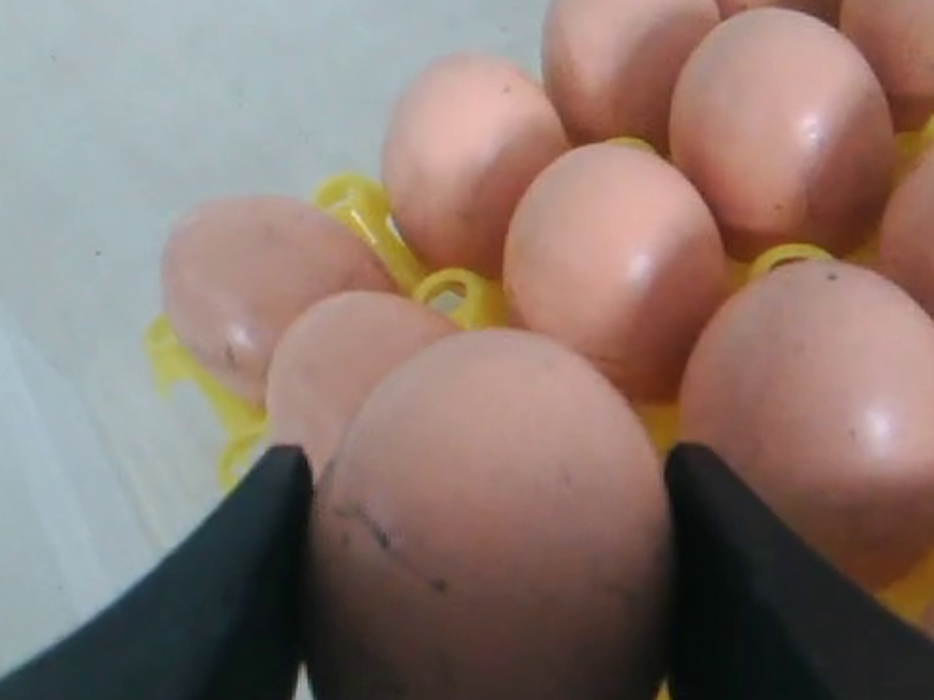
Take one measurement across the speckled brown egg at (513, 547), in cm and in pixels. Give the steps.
True size ≈ 3.7 cm
Opposite edges: (312, 547), (670, 547)
Size in the image = 670 − 312 = 358 px
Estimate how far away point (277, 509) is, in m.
0.10
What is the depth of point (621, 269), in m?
0.16
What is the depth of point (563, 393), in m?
0.10
